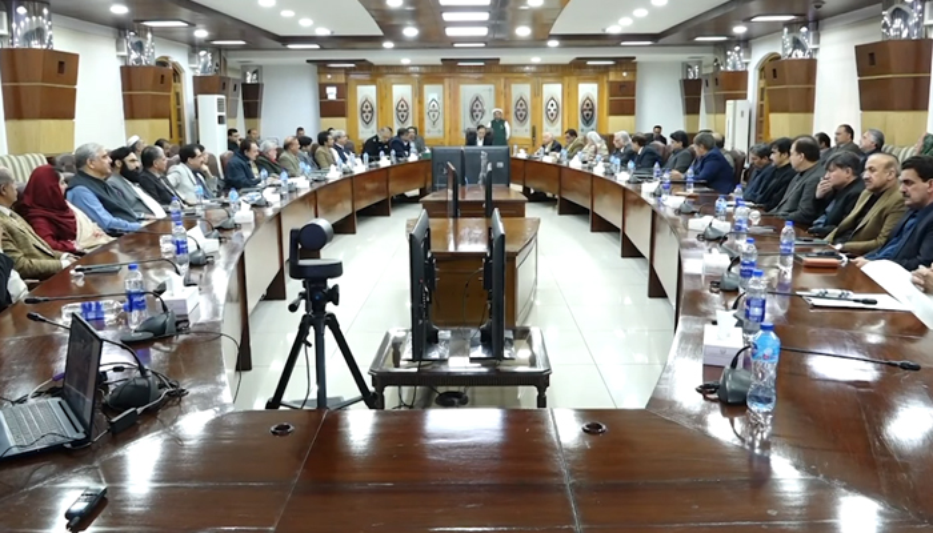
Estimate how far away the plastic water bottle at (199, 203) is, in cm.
630.5
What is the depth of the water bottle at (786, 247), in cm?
357.3
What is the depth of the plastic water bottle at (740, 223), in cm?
428.1
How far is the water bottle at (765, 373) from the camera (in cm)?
194.1
